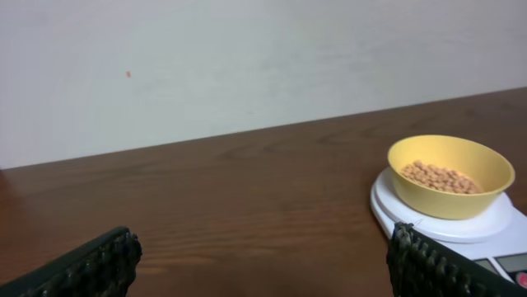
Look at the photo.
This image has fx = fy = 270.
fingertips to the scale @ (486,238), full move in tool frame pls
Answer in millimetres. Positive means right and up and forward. (225, -127, 131)
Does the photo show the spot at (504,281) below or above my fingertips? below
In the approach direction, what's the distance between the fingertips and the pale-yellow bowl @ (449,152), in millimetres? 231
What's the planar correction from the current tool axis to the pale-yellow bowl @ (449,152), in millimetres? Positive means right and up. (234, -80)
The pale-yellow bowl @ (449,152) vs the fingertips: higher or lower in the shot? higher
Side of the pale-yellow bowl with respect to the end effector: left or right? right
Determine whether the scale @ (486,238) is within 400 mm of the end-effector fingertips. yes
